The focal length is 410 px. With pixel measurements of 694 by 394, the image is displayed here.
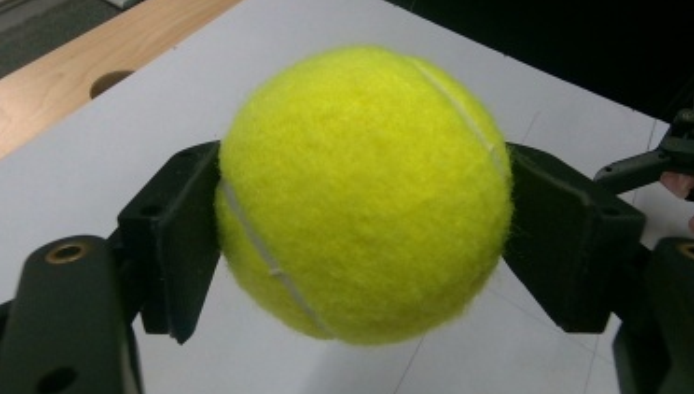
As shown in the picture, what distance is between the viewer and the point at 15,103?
32.6cm

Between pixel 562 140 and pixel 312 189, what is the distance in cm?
33.5

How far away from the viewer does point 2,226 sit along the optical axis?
0.239m

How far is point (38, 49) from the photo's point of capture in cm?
130.6

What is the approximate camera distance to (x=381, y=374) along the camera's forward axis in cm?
22.4

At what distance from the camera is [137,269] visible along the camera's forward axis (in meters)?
0.076

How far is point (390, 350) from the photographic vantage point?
0.232 m

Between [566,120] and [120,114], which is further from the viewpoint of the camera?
[566,120]

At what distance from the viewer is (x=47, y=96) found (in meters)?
0.335

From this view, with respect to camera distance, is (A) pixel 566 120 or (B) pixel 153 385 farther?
(A) pixel 566 120

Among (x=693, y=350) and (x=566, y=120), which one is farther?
(x=566, y=120)

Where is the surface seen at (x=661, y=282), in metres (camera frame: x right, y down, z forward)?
(0.053, 0.014, 0.069)

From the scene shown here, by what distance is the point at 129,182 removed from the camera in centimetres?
27.1

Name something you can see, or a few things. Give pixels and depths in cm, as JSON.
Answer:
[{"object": "tennis ball", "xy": [364, 195], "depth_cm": 8.0}]

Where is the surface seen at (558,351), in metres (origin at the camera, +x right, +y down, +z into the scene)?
(0.128, 0.094, 0.246)

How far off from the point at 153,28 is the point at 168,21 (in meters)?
0.019

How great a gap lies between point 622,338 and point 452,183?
0.043 metres

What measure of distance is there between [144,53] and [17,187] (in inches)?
7.22
